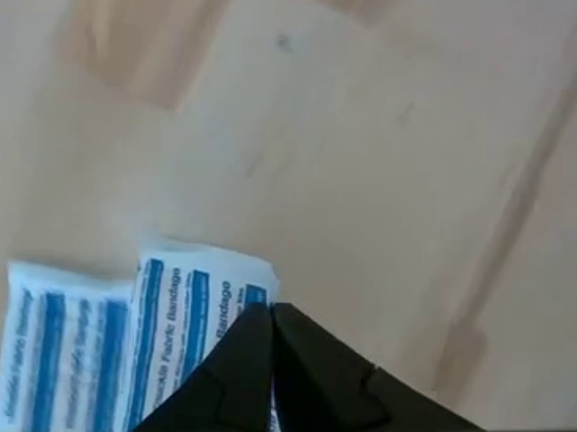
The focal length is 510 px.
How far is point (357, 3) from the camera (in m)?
0.146
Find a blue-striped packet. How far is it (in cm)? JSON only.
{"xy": [57, 388], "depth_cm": 14.7}
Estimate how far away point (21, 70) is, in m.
0.148
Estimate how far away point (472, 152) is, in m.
0.145
